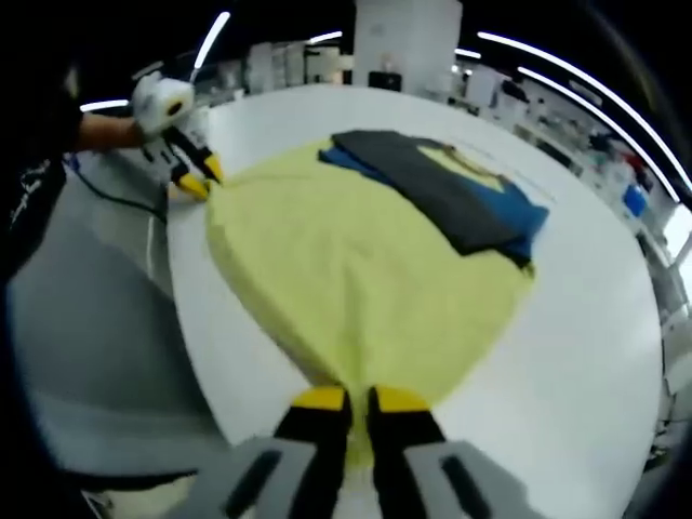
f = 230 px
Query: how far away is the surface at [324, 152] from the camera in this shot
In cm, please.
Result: I'd estimate 28.6 cm.
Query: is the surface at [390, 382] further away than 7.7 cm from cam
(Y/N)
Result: Y
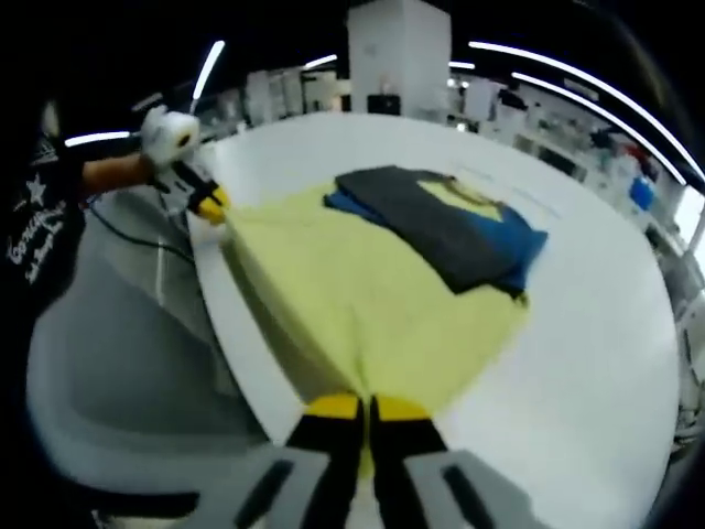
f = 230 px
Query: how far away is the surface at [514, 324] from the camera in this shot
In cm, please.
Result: I'd estimate 17.1 cm.
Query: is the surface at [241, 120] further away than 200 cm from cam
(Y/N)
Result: Y
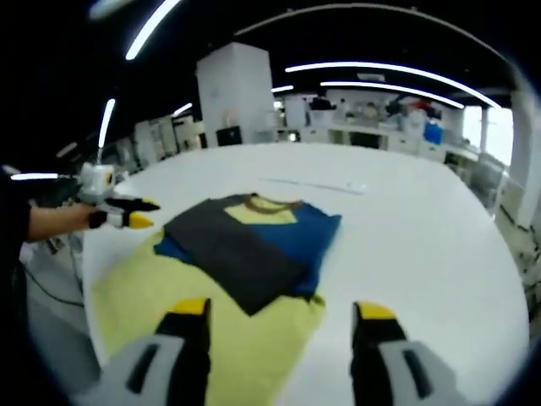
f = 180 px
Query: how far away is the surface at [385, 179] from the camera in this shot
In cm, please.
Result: I'd estimate 44.8 cm.
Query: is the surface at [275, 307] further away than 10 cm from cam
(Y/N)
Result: Y
